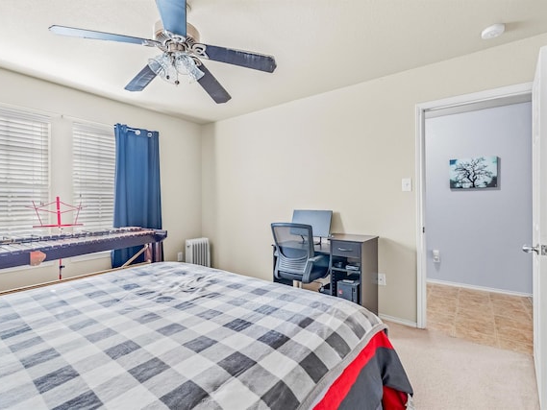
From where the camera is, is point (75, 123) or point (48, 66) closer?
point (48, 66)

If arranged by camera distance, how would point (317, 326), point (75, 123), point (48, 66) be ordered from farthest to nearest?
point (75, 123)
point (48, 66)
point (317, 326)

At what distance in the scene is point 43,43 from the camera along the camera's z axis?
2173mm

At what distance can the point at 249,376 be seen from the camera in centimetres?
90

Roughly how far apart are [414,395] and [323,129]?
8.36 feet

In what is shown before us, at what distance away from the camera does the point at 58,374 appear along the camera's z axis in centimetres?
88

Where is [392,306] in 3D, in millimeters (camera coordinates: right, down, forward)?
(1169, 1002, 2918)

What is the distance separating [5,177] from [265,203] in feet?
8.88

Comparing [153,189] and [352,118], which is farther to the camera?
[153,189]

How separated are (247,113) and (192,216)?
5.65 feet

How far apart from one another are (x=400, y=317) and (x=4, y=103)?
13.9ft

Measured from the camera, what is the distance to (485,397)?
179cm

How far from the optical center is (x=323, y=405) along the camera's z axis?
1.00 meters

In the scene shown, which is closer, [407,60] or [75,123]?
[407,60]

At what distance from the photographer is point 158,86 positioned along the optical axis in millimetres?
3023

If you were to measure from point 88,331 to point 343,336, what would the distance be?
41.8 inches

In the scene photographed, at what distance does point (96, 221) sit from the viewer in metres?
3.33

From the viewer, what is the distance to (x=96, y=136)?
333 cm

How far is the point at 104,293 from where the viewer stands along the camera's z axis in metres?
1.65

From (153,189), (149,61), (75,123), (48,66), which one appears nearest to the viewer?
(149,61)

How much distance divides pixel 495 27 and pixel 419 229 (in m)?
1.63

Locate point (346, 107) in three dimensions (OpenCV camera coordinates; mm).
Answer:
(780, -1051, 3160)

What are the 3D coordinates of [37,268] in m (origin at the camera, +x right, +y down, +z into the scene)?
(-2.38, 0.64, 2.86)
